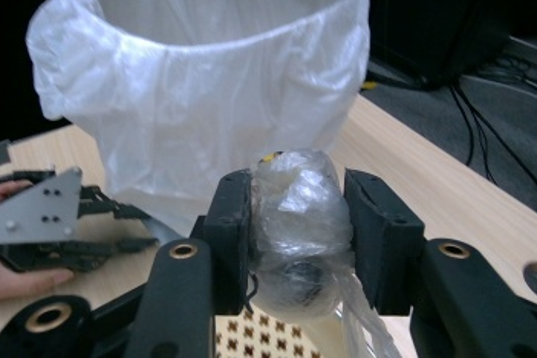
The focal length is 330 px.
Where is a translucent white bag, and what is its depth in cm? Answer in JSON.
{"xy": [198, 106], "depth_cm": 20.2}
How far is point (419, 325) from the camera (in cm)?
7.1
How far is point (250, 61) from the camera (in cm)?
19.8
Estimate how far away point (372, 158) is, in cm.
47.3
